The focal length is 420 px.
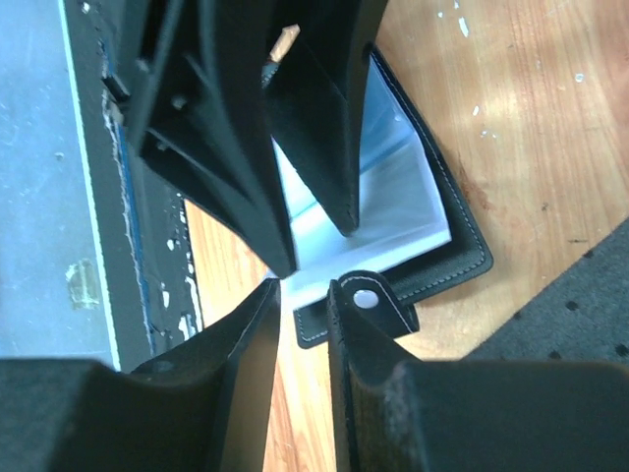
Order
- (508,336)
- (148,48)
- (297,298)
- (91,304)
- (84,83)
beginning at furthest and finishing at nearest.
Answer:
(91,304) → (84,83) → (297,298) → (508,336) → (148,48)

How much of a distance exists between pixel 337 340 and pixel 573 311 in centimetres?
11.4

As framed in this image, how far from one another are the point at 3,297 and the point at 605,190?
2.061 feet

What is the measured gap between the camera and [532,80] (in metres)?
0.17

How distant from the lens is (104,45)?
349 mm

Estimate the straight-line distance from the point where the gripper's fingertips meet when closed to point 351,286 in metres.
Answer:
0.03

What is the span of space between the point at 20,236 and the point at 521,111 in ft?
1.73

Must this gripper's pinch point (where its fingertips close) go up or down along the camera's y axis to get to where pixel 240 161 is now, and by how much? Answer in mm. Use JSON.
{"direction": "up", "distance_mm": 43}

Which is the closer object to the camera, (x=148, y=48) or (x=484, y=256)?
(x=148, y=48)

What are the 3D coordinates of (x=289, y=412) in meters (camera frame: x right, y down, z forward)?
(-0.016, 0.112, 0.268)

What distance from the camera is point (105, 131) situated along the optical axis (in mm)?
358

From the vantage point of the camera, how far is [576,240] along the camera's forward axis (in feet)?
0.56

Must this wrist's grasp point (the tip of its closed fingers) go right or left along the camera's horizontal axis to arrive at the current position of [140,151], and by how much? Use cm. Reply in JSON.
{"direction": "left", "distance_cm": 6.1}

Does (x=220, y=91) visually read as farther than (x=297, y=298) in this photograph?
No

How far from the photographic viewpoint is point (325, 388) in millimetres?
249

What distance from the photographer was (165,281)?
1.092 ft

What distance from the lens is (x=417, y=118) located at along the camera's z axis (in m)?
0.20

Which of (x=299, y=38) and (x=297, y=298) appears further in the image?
(x=297, y=298)

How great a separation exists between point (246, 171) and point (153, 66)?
4.2 centimetres

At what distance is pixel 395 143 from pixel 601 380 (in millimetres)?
180

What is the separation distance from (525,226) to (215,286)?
0.20 meters

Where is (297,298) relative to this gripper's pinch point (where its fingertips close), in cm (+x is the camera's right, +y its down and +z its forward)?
(-0.3, 1.2, 5.8)

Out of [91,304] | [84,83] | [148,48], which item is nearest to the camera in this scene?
[148,48]

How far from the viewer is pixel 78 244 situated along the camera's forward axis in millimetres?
403

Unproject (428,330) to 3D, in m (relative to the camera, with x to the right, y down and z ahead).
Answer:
(0.057, 0.047, 0.209)

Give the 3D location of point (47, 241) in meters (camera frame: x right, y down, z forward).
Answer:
(-0.279, 0.006, 0.441)

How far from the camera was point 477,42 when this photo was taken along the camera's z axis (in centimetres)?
18.5
